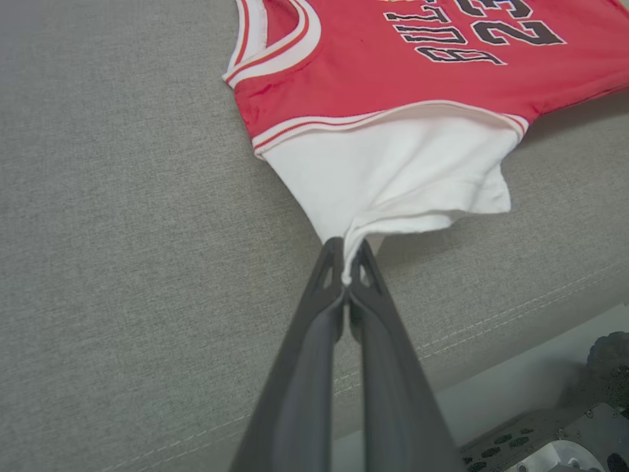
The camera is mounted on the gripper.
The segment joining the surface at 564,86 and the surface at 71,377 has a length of 369 mm.
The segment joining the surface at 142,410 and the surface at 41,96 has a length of 217 mm.
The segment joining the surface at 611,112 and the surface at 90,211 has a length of 404 mm.
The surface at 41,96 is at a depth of 219 mm.
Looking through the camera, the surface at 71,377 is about 164 mm away.
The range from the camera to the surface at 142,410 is 164 mm.
